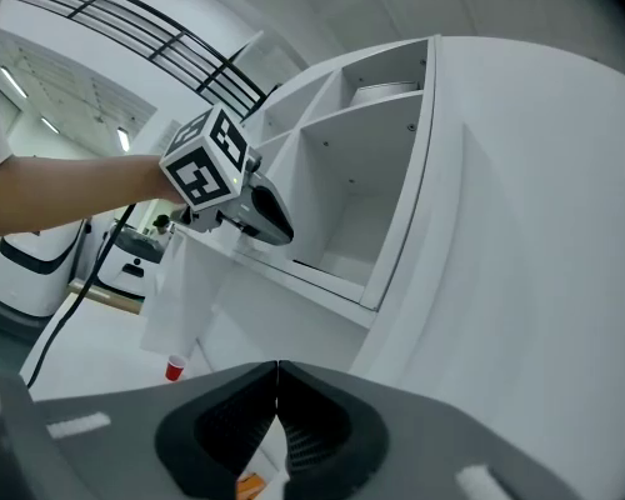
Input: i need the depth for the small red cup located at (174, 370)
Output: 458 mm
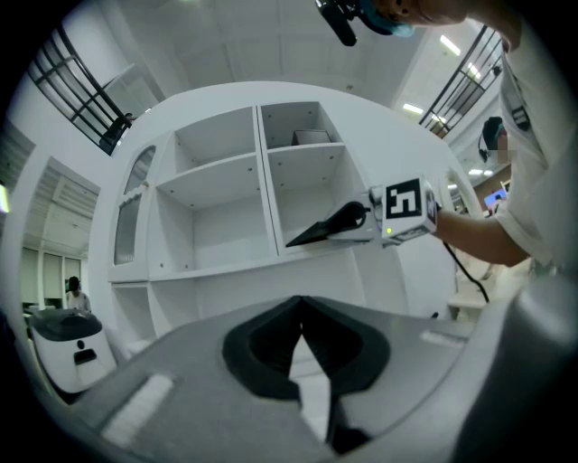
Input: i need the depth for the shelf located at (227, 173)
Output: 416 mm
